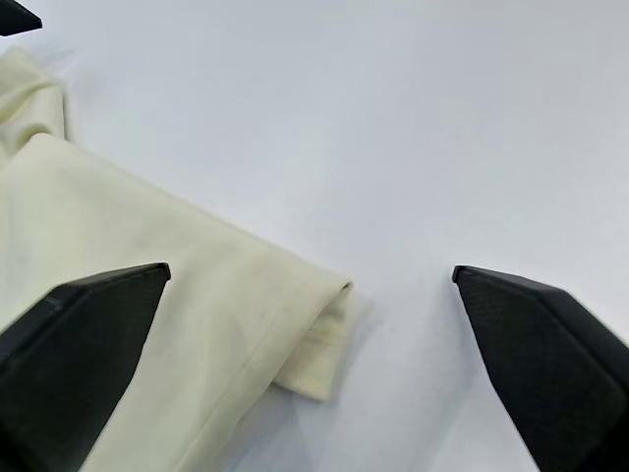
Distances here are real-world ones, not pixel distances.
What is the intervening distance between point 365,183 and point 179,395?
104 mm

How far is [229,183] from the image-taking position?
0.147 metres

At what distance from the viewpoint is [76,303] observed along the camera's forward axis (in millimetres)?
62

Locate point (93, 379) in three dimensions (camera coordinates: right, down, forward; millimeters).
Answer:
(-49, 28, 66)

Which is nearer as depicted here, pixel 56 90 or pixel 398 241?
pixel 398 241

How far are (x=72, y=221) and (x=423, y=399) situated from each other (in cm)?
16.4

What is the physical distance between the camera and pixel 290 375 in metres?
0.093

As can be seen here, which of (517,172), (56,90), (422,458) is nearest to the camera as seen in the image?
(422,458)

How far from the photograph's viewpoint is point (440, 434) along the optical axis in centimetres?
8.7

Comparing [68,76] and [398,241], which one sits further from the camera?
[68,76]

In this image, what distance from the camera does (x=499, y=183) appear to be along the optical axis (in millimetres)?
113

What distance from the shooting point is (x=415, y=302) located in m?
0.104

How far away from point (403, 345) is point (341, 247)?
0.139ft

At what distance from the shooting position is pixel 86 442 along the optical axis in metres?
0.064

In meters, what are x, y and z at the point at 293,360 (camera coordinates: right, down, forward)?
(-0.006, 0.033, 0.092)

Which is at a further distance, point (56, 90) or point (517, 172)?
point (56, 90)

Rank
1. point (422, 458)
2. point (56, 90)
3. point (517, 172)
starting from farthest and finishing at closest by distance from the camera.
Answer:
point (56, 90) > point (517, 172) > point (422, 458)

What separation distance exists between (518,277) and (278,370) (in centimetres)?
7.4

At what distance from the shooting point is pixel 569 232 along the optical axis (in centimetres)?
10.1

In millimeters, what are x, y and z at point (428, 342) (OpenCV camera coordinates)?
(38, 29, 97)

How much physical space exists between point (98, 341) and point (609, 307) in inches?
5.50

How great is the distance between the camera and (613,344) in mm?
54
